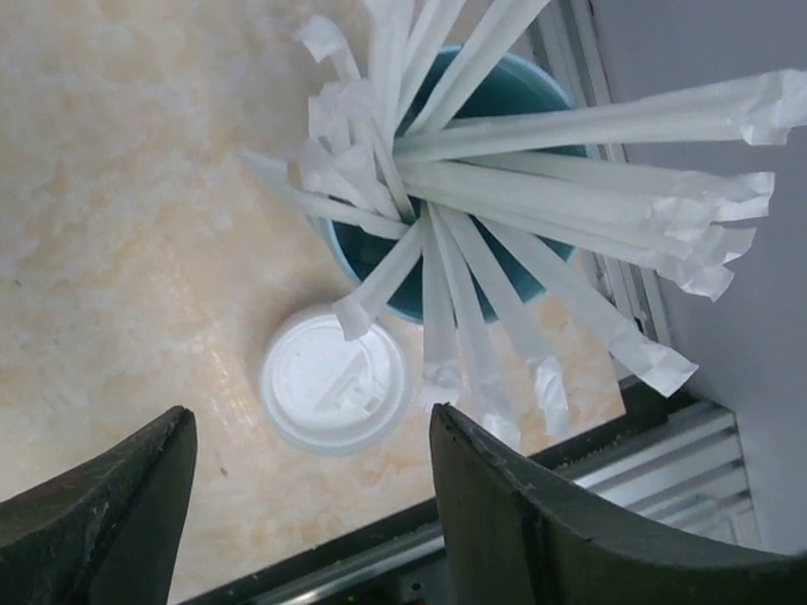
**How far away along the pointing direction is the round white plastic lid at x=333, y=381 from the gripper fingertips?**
about 5 inches

